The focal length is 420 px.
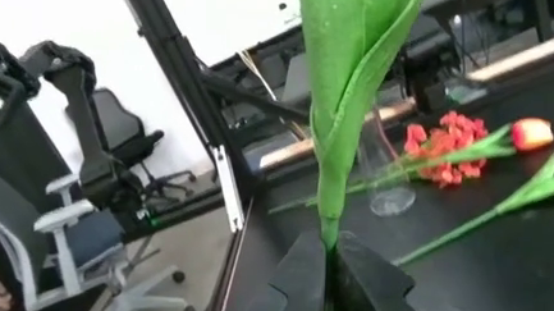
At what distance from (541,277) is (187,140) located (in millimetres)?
3623

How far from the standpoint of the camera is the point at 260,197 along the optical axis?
0.742 m

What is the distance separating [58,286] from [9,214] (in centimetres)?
38.3

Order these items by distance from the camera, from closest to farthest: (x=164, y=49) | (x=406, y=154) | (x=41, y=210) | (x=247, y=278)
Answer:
(x=247, y=278)
(x=406, y=154)
(x=164, y=49)
(x=41, y=210)

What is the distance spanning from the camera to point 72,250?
1.852m

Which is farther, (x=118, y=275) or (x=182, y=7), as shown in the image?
(x=182, y=7)

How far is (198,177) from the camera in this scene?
3853 millimetres

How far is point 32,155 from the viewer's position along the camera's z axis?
247.2 cm

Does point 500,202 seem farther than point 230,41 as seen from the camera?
No

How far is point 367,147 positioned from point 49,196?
88.12 inches

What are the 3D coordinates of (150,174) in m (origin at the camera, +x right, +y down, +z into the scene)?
(-1.172, 0.184, 3.896)

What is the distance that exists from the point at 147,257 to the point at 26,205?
1.057 metres

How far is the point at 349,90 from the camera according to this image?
9.4 cm

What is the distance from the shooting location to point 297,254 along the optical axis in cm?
8.8

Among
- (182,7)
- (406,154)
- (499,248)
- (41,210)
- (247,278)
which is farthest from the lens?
(182,7)

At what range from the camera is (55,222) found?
170.4 centimetres

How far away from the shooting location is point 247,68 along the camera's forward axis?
3551mm

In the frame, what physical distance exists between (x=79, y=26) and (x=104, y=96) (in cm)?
58.0

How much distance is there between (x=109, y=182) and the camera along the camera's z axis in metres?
0.801

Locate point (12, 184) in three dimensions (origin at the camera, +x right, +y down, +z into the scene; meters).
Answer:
(-1.416, 0.161, 2.257)

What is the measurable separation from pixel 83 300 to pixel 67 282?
849 millimetres

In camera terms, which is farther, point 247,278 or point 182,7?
point 182,7

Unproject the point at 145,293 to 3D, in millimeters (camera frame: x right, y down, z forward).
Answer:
(-776, 818, 2429)
